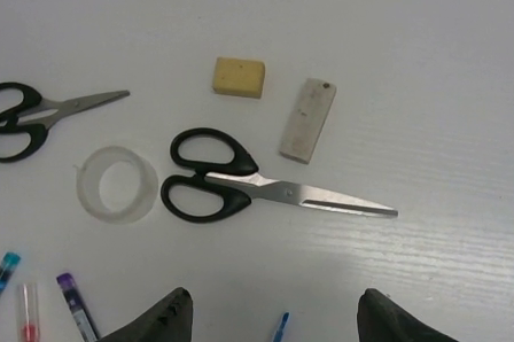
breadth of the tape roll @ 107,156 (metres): 0.052
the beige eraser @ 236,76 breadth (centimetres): 3.3
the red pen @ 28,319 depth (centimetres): 31.0
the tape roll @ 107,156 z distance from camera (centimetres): 30.2
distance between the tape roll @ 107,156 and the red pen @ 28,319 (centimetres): 12.6
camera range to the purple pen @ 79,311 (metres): 0.304
